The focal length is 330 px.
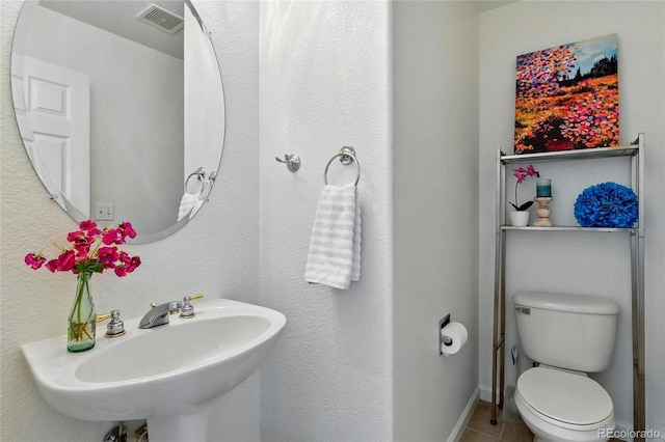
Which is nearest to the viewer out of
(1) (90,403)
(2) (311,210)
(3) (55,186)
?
(1) (90,403)

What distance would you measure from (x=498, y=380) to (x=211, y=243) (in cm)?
183

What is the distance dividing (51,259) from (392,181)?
3.08 ft

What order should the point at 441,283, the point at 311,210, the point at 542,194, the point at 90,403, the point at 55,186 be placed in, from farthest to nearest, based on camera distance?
the point at 542,194
the point at 441,283
the point at 311,210
the point at 55,186
the point at 90,403

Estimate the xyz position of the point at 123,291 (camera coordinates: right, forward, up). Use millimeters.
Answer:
(-613, 967, -205)

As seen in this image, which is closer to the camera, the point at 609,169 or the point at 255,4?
the point at 255,4

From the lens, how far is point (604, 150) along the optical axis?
155 cm

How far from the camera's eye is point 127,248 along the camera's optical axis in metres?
0.98

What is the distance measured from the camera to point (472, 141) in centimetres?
192

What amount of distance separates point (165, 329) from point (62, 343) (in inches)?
9.0

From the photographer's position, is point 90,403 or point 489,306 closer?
point 90,403

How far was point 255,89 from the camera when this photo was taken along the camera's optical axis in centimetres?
140

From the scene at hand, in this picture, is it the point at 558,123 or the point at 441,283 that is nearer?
the point at 441,283

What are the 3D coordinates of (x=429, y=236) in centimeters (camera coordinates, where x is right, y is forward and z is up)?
(40, 136, -6)

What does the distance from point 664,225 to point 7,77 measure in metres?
2.53

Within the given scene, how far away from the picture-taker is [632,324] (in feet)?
5.16

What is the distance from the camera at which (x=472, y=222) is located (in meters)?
1.93

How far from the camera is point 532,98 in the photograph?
1.84 metres

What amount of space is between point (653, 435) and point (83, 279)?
8.02ft

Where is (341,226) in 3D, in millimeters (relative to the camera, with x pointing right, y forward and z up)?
(28, 1055, -18)

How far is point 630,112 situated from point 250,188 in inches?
75.1

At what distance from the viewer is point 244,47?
136cm

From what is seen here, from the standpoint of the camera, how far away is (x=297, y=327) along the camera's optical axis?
1.29m
